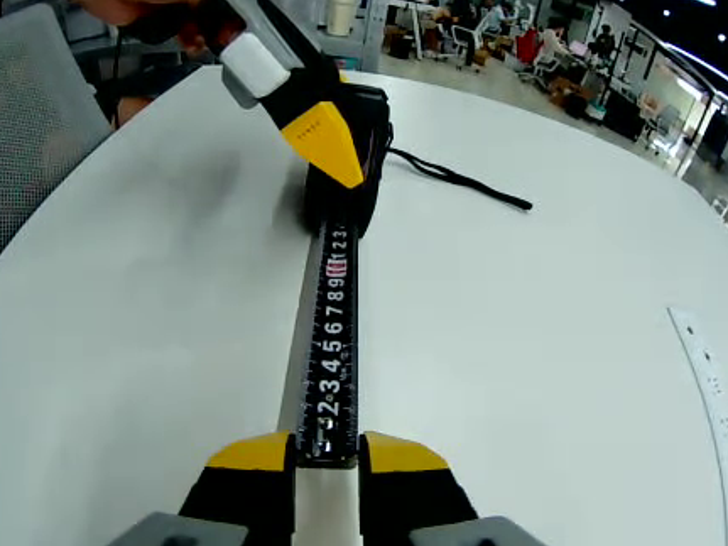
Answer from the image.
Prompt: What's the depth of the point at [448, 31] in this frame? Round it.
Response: 3.72 m

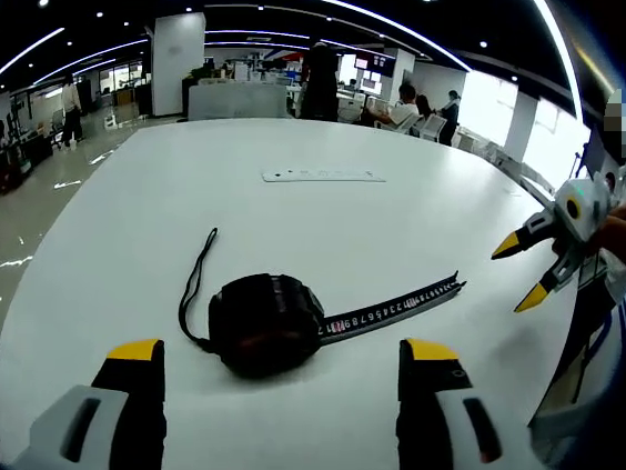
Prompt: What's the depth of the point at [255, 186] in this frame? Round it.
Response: 0.43 m

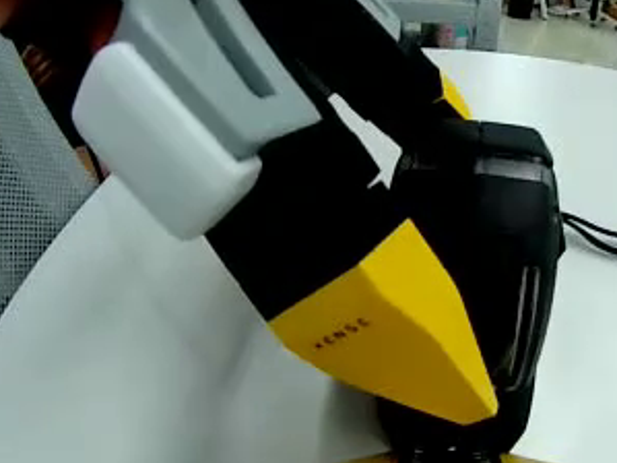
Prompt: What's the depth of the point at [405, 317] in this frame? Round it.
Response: 0.07 m

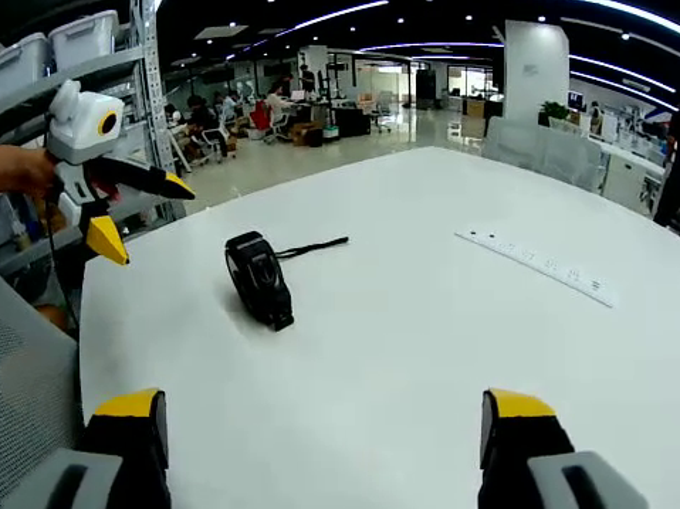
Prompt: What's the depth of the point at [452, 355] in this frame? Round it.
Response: 0.27 m

